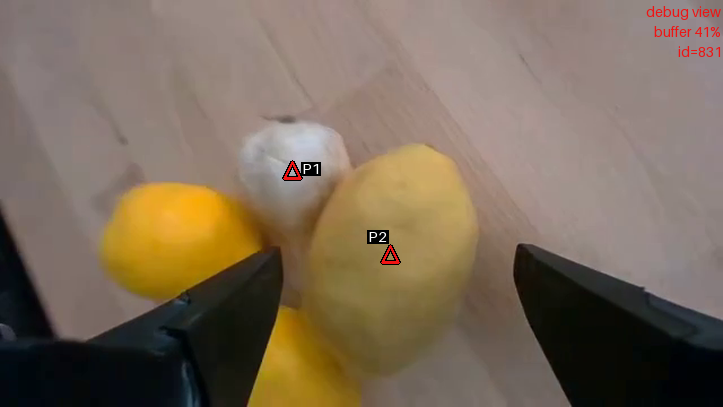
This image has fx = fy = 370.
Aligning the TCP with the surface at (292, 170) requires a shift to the left.
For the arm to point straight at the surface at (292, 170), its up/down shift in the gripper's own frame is 0.02 meters up.
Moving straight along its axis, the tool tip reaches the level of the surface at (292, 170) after 0.03 meters.
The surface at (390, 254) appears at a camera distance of 0.11 meters.
